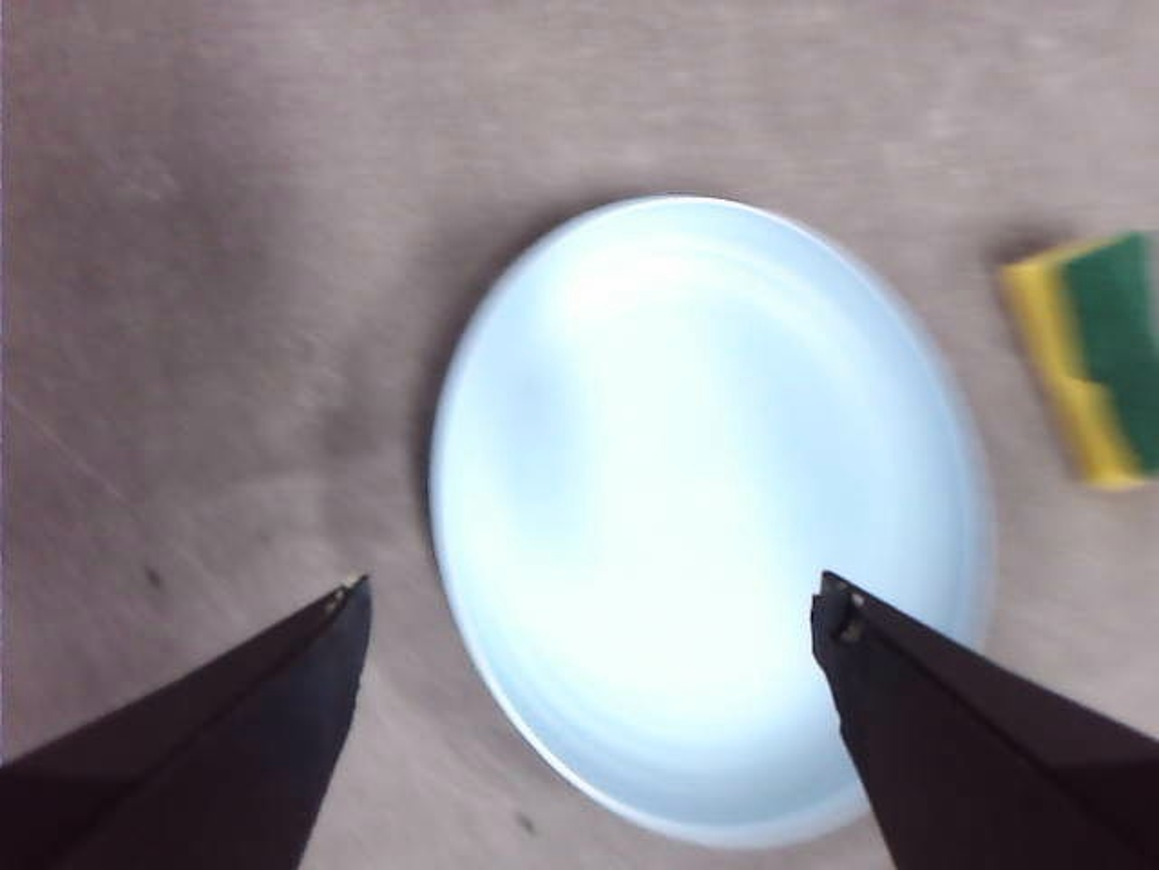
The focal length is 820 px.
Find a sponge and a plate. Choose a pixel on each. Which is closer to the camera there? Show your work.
Sponge: pixel (1094, 354), depth: about 36.1 cm
Plate: pixel (708, 508), depth: about 28.8 cm
Comparison: 28.8 < 36.1
Answer: plate
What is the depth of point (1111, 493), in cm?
37.7
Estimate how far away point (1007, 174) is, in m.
0.393
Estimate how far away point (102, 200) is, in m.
0.236
